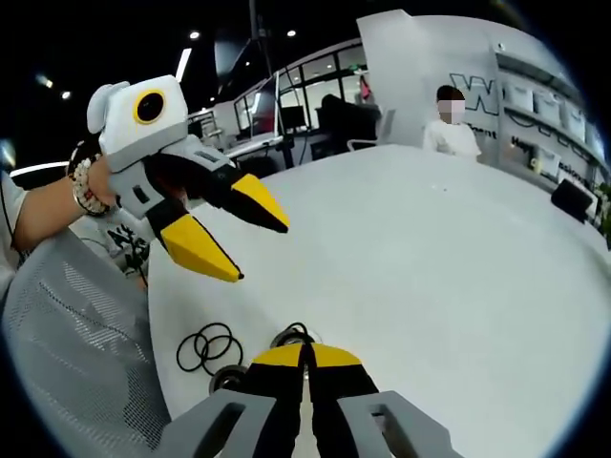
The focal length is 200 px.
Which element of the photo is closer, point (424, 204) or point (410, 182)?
point (424, 204)

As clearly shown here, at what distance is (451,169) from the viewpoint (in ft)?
1.732

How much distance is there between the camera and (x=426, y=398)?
0.317ft

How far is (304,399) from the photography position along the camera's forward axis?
11.6 cm

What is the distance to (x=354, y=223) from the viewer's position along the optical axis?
12.02 inches

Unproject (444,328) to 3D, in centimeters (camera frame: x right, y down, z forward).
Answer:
(12.3, 7.7, 14.1)

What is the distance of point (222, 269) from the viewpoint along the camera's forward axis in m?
0.092

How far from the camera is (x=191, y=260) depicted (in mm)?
92

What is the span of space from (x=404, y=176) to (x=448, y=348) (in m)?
0.458

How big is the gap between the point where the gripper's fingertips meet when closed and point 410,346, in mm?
86

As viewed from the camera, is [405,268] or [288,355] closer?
[288,355]

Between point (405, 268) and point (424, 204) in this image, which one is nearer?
point (405, 268)

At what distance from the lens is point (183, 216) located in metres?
0.096

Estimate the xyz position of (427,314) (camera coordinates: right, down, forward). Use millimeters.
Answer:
(112, 67, 159)

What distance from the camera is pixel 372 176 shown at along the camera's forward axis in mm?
488

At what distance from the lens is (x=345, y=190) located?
42.3 cm

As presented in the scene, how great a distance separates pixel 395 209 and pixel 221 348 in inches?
13.00

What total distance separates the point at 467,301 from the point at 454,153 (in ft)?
3.821

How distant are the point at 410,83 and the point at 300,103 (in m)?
2.384

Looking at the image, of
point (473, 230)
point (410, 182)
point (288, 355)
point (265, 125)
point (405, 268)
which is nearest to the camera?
point (288, 355)

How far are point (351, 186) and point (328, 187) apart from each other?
53 millimetres

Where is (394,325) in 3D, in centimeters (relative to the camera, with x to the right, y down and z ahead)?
(7.6, 7.3, 15.7)

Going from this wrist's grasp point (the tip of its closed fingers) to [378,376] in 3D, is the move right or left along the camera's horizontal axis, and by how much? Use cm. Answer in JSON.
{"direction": "right", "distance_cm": 4.9}

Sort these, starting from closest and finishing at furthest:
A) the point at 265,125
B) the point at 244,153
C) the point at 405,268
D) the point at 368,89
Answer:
1. the point at 405,268
2. the point at 244,153
3. the point at 265,125
4. the point at 368,89

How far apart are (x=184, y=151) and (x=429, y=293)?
26.1cm

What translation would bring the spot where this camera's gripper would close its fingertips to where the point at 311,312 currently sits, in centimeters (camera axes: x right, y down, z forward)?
(-0.1, 0.4, 5.9)

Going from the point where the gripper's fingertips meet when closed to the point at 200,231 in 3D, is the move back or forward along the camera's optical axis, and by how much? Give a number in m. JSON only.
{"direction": "back", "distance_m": 0.031}
